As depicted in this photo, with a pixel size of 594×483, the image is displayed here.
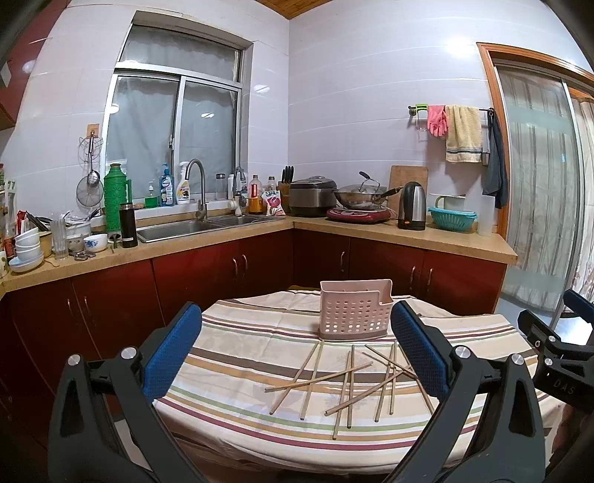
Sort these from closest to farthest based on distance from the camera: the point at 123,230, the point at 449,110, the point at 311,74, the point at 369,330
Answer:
1. the point at 369,330
2. the point at 123,230
3. the point at 449,110
4. the point at 311,74

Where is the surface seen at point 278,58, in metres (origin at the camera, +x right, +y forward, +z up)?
(-0.180, 1.665, 1.727)

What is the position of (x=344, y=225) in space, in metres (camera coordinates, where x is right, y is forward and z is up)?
(0.236, 1.125, 0.073)

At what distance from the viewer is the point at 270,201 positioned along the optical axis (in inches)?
58.77

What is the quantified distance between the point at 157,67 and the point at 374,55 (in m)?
1.581

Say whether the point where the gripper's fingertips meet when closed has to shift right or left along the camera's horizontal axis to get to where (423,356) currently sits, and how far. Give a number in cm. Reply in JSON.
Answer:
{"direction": "right", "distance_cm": 5.3}

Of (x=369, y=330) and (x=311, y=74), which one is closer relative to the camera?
(x=369, y=330)

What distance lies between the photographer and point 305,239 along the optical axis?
4.118ft

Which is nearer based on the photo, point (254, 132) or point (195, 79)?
point (195, 79)

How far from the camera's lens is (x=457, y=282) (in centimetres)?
75.9

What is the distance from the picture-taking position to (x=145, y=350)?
6.8 centimetres

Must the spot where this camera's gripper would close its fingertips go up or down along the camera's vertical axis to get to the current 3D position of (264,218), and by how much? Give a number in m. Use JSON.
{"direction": "up", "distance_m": 0.165}

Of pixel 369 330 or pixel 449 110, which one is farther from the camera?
pixel 449 110

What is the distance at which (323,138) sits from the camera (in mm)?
1708

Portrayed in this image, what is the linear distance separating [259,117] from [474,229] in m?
1.757

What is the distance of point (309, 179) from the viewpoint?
1.412m

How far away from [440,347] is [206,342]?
57.5cm

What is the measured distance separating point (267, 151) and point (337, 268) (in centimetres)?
118.0

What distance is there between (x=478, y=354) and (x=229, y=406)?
1.955 feet

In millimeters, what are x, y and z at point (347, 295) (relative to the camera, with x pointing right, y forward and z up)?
(115, 507, -127)

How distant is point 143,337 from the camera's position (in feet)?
2.287

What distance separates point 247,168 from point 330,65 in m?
1.140

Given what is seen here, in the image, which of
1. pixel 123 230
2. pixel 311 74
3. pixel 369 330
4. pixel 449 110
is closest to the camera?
pixel 369 330

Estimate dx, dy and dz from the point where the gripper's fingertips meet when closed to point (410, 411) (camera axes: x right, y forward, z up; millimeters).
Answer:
(210, 166, -283)

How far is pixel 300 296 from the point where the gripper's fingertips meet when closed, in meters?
0.709

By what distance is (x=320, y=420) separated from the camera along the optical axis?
308mm

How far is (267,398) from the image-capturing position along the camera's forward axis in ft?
1.185
